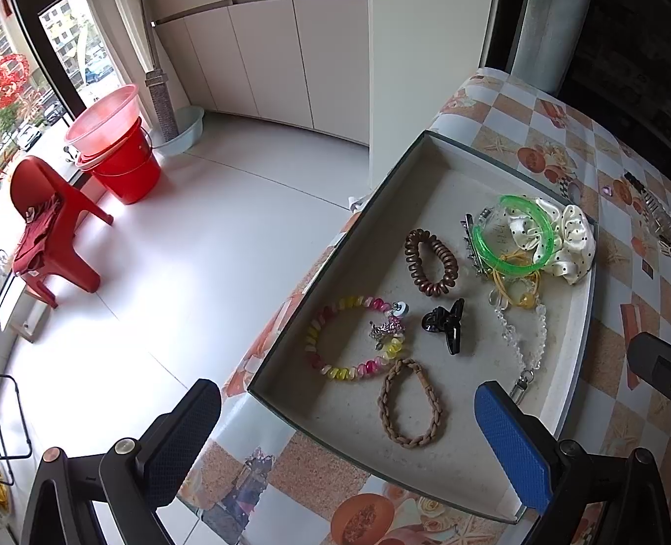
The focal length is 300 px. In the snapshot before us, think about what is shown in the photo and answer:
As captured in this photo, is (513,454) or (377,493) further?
(377,493)

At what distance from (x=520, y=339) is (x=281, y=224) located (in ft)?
2.912

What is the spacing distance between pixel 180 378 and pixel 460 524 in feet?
2.835

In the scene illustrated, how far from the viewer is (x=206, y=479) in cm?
18.4

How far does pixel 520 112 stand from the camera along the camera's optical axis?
368 mm

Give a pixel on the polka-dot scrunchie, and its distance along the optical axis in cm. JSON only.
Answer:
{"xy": [569, 243], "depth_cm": 21.1}

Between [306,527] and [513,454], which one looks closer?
[513,454]

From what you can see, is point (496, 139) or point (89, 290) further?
point (89, 290)

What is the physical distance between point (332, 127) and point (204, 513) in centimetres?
115.2

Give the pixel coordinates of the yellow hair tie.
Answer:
(514, 288)

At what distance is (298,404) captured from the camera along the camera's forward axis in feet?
0.672

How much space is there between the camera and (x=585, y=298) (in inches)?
7.97

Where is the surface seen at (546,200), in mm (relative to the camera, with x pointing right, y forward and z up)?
(214, 251, 78)

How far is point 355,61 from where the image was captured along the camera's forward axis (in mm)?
748

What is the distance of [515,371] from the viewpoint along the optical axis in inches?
7.96

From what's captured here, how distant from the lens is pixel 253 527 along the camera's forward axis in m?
0.165

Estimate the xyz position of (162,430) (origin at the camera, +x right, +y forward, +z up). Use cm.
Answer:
(-5.1, 6.9, -4.4)

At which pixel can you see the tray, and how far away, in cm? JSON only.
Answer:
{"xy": [394, 183], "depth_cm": 27.1}

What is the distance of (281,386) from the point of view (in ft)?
0.689

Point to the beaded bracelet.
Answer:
[355,337]

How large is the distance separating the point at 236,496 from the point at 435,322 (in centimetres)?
20.4
